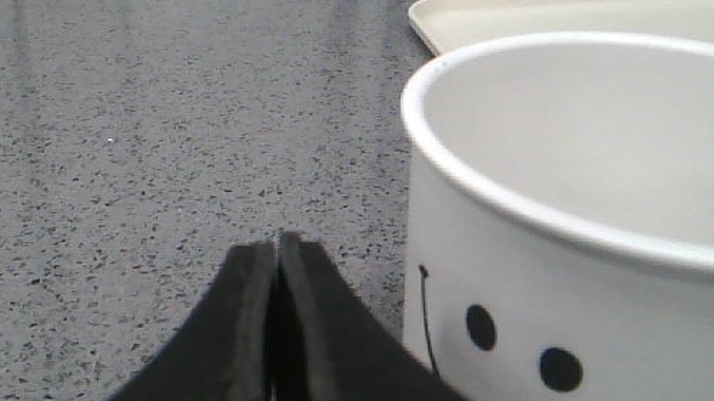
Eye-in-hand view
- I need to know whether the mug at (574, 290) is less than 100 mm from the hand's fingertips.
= yes
